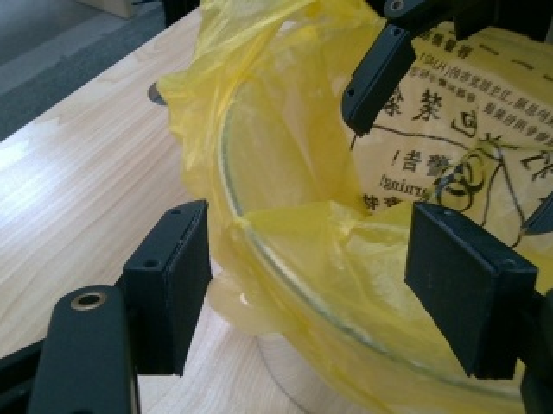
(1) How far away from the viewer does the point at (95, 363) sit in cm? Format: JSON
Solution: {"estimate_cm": 5.3}
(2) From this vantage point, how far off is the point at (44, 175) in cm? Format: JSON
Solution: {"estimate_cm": 31.3}
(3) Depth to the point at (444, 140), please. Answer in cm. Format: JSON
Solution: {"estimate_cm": 17.2}
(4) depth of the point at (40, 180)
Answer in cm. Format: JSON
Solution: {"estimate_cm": 31.0}
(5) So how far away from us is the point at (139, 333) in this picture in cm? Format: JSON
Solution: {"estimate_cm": 7.1}
